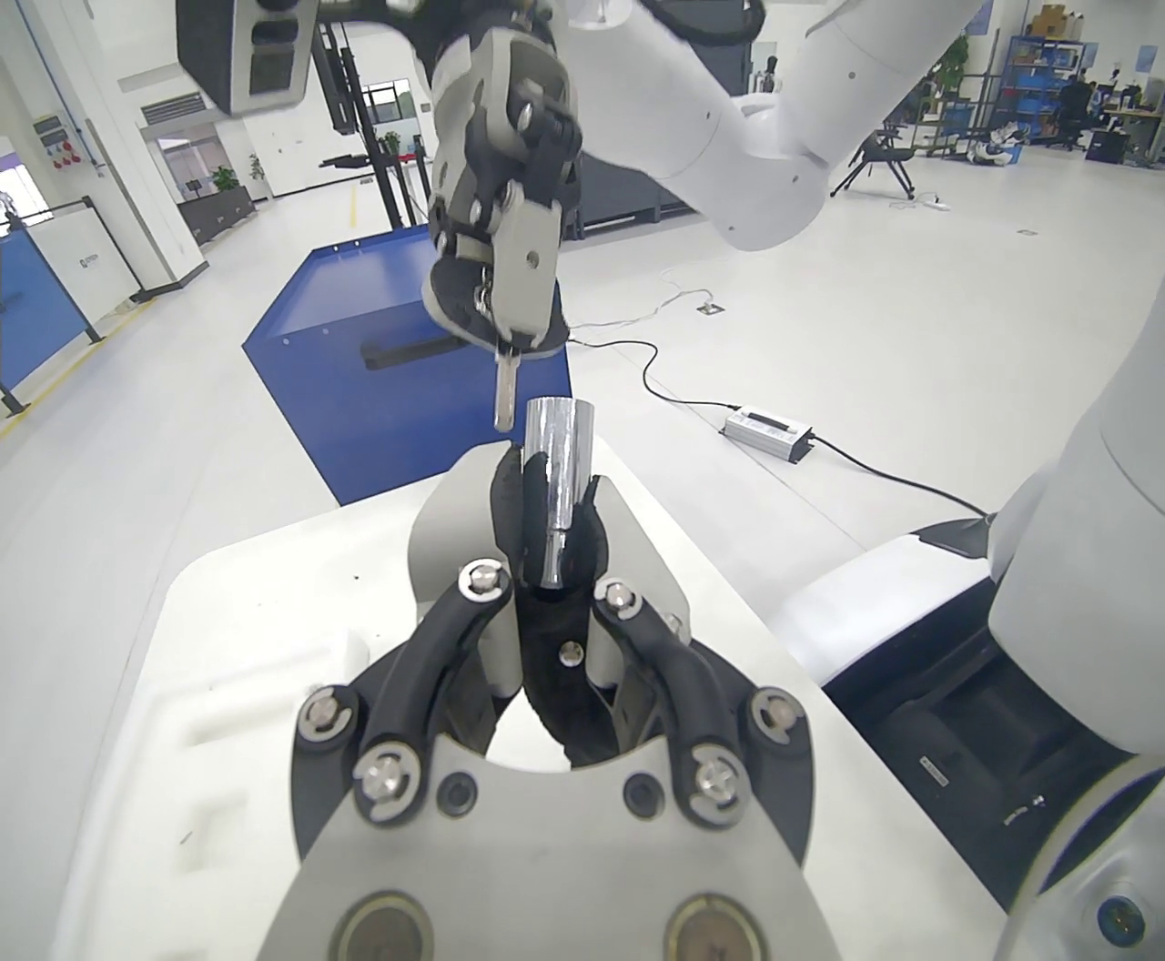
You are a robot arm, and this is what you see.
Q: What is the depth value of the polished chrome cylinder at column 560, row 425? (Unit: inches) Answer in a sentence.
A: The polished chrome cylinder at column 560, row 425 appears at a camera distance of 4.5 inches.
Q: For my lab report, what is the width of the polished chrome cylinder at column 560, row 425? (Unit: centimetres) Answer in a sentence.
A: The breadth of the polished chrome cylinder at column 560, row 425 is about 1.5 centimetres.
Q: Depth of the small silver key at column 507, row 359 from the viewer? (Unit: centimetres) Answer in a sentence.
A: The z-distance from the camera to the small silver key at column 507, row 359 is 16.4 centimetres.
